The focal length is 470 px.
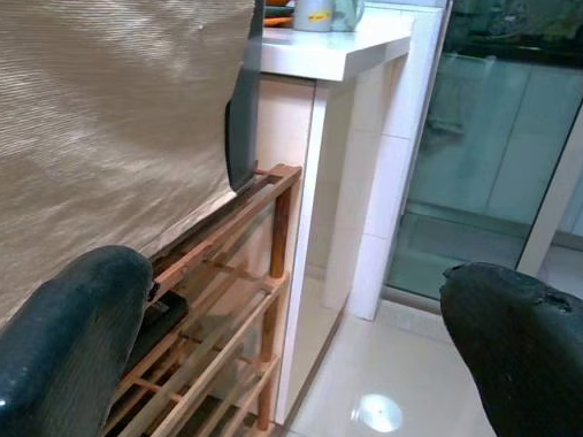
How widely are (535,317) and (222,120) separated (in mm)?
406

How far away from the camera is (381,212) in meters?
1.155

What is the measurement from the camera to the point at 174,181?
0.385 meters

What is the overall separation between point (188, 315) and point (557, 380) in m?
0.595

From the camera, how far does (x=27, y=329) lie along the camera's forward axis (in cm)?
6.1

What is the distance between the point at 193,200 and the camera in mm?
423

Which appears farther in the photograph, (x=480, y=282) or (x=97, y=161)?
(x=97, y=161)

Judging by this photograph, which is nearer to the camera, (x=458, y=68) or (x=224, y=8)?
(x=224, y=8)

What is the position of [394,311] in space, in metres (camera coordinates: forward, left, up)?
(1.326, -0.292, -0.262)

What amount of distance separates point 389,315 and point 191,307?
0.794 meters

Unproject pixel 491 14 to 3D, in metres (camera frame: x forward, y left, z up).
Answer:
(1.098, -0.458, 0.468)

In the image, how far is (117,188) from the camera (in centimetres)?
31.7

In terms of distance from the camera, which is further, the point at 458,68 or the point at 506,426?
the point at 458,68

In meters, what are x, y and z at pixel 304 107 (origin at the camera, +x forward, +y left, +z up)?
(0.647, -0.017, 0.153)

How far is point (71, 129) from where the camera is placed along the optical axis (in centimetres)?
26.6

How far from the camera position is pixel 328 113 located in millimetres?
657

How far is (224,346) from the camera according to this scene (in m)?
0.632

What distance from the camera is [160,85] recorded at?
33.0cm

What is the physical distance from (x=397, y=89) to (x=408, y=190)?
0.355m

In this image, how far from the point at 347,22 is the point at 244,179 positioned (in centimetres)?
58.2

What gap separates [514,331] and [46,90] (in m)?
0.252

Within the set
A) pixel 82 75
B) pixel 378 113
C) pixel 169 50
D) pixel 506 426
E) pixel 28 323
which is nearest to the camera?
pixel 28 323

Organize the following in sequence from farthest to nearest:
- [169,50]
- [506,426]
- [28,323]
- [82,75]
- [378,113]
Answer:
[378,113] → [169,50] → [82,75] → [506,426] → [28,323]
